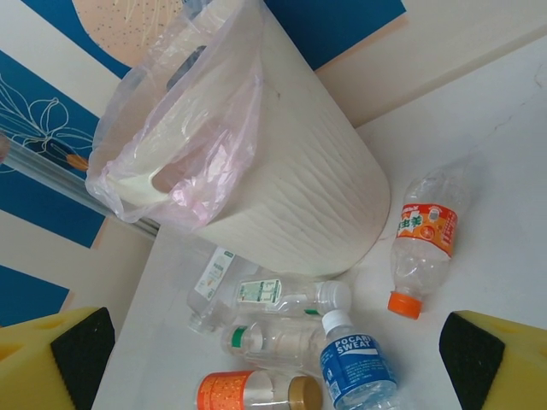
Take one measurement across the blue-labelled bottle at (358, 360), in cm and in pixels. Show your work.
Actual span ≈ 6.1 cm
Opposite edges: (320, 364), (385, 358)
Span in pixels = √((385 − 320)² + (364 − 358)²) = 65 px
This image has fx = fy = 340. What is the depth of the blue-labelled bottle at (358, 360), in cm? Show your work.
Depth = focal length × actual span ÷ span in pixels = 340 × 6.1 ÷ 65 = 31.9 cm
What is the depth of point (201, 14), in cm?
41.4
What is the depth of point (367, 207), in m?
0.403
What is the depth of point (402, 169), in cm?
45.7
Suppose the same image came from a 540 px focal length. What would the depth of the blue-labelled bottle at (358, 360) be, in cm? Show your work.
Depth = focal length × actual span ÷ span in pixels = 540 × 6.1 ÷ 65 = 50.7 cm
